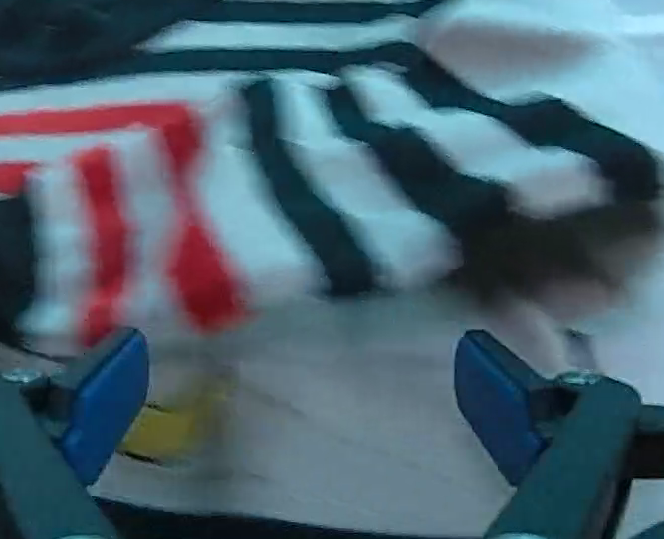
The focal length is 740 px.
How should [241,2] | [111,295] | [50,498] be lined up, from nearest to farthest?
[50,498] < [111,295] < [241,2]

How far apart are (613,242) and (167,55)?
21.8 centimetres

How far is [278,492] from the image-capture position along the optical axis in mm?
196

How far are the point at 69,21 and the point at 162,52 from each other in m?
0.070

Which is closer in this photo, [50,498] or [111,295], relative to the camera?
[50,498]

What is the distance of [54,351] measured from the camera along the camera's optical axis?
0.718 feet

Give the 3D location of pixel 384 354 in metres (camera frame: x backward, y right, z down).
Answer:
(-0.222, 0.016, 0.026)

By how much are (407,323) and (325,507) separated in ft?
0.212

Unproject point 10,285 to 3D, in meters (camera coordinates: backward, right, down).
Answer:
(-0.223, -0.103, 0.007)

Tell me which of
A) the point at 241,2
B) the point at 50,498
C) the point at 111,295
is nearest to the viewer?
the point at 50,498

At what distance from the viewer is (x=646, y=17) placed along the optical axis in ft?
1.136

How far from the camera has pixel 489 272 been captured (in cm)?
23.6

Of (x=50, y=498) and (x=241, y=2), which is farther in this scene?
(x=241, y=2)

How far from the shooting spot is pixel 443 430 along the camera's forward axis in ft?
0.670

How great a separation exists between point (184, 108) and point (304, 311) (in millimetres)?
120

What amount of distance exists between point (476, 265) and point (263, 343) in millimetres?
73

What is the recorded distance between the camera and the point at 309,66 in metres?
0.321

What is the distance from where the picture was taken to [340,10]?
34.9cm

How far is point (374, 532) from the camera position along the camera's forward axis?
0.607 ft

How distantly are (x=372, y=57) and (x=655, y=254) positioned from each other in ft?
0.496

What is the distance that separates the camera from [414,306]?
232 millimetres

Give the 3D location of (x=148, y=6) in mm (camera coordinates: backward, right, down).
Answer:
(-364, -97, -137)
